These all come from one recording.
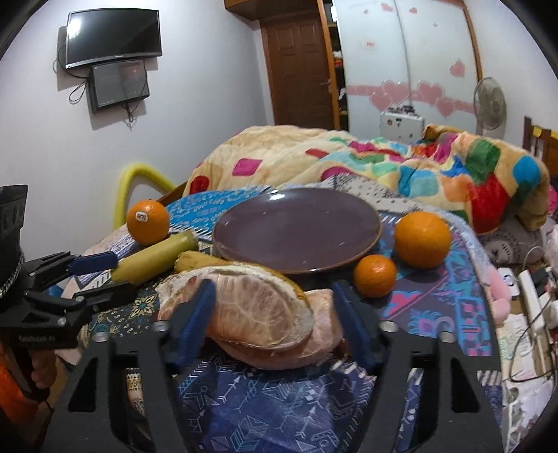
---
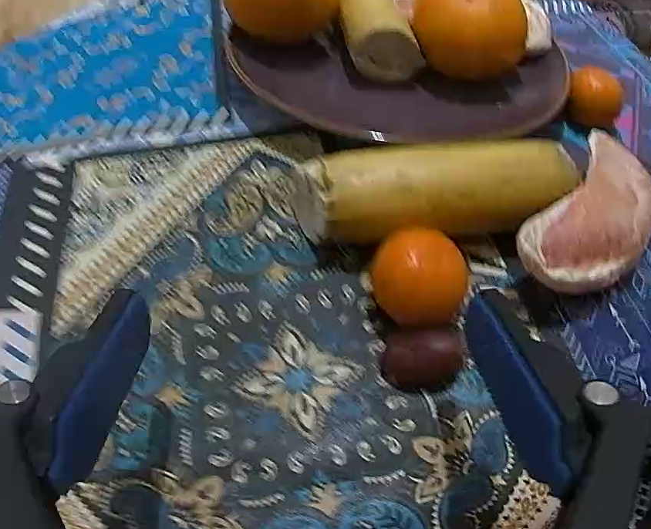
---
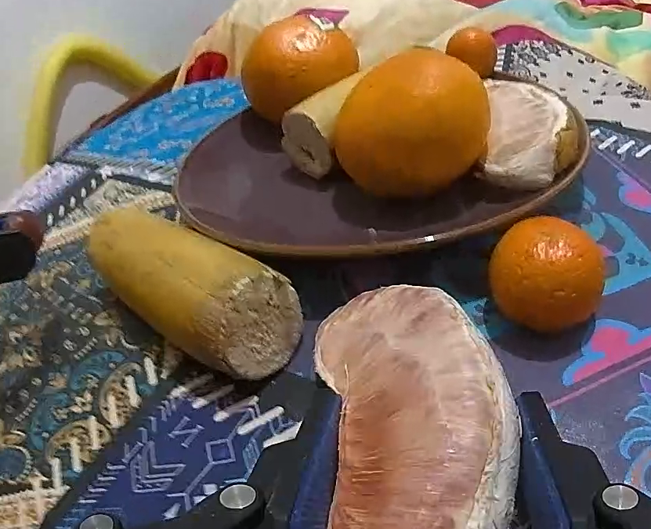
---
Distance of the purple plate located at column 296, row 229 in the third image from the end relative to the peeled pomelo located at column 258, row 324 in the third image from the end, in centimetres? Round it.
16
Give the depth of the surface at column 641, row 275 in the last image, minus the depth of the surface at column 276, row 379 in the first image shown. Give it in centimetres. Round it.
3
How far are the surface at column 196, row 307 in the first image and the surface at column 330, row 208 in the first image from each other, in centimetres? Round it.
23
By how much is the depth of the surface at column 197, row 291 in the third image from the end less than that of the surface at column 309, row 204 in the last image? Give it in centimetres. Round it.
11
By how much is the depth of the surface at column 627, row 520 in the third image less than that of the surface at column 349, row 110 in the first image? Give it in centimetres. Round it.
164
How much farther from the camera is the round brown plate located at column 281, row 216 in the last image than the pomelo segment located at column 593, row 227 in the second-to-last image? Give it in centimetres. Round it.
5
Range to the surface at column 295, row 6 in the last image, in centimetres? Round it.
65
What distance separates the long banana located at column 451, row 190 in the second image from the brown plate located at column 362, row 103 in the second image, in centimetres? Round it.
8
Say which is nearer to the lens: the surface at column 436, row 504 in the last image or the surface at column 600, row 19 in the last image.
surface at column 436, row 504 in the last image
